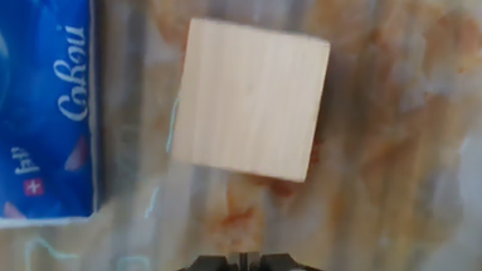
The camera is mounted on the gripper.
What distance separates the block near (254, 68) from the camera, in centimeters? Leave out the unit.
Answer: 23.7
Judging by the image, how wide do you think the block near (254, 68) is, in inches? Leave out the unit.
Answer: 2.3
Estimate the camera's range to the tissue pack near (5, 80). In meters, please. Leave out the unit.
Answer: 0.257
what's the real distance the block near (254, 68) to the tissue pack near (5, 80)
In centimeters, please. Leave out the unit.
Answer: 11.4
